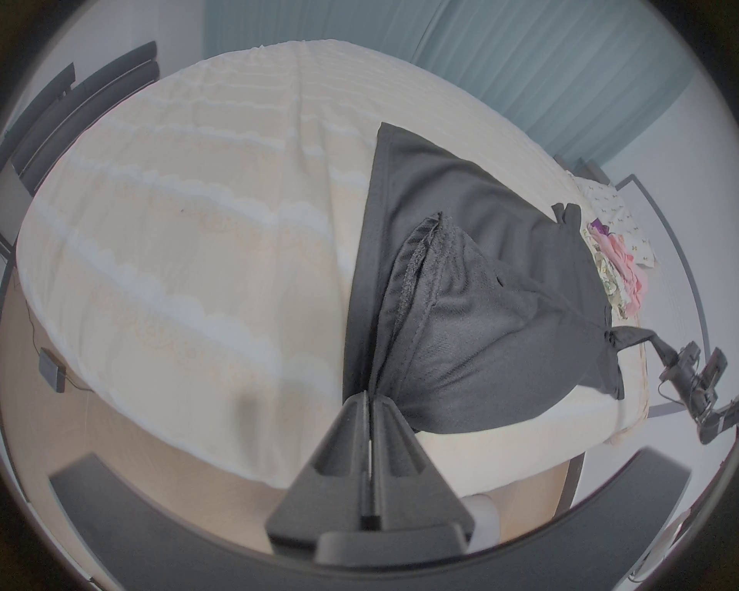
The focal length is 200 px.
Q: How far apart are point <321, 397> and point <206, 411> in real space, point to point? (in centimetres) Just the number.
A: 6.2
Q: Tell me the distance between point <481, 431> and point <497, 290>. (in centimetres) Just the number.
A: 11.0
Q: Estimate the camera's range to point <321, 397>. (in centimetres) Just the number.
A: 9.3
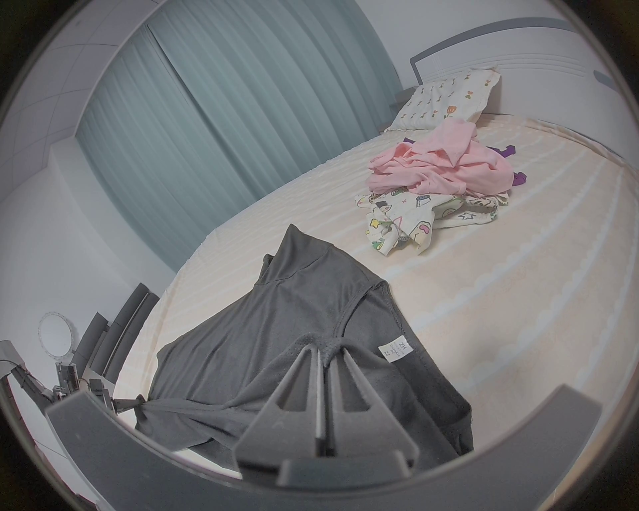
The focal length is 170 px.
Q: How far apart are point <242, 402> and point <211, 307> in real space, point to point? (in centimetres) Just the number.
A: 30.3
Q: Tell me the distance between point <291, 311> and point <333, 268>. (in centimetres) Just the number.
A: 9.6
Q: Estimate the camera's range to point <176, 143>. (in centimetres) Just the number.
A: 111.7
